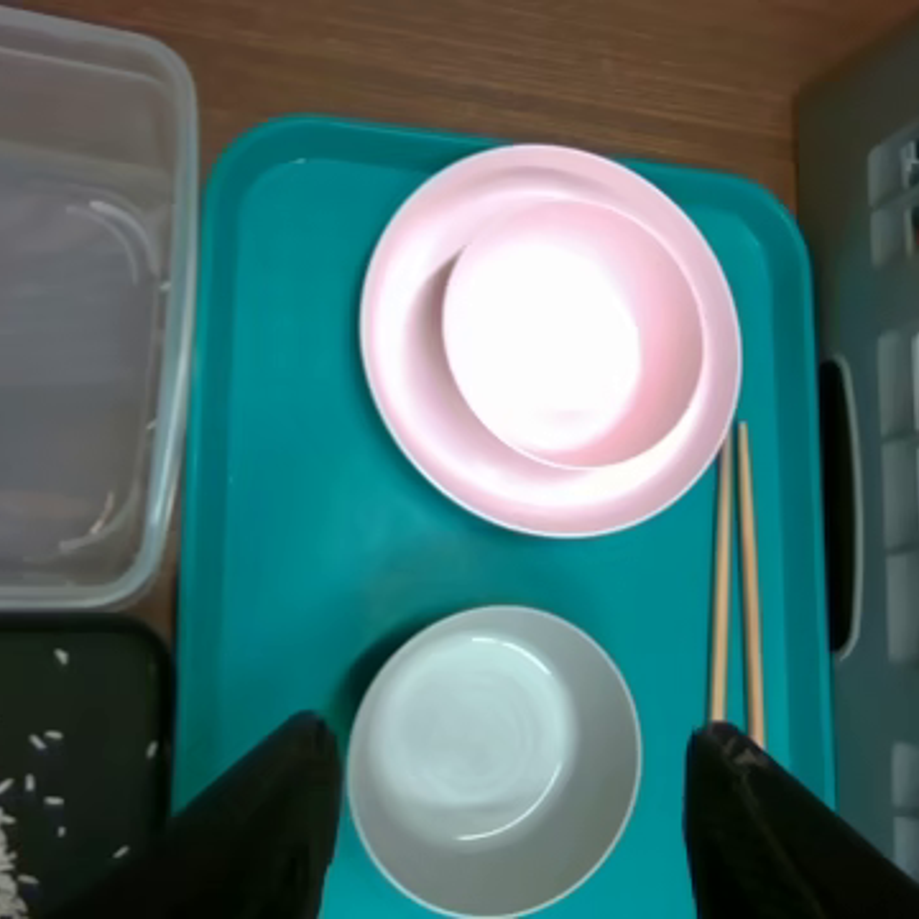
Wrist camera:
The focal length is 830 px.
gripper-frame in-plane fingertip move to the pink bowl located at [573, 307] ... 1.1 inches to the right / 1.5 inches down
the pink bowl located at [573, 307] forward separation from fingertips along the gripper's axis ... 12.7 inches
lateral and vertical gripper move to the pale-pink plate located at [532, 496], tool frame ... 0.3 inches to the right / 4.3 inches down
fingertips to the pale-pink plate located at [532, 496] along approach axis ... 10.3 inches
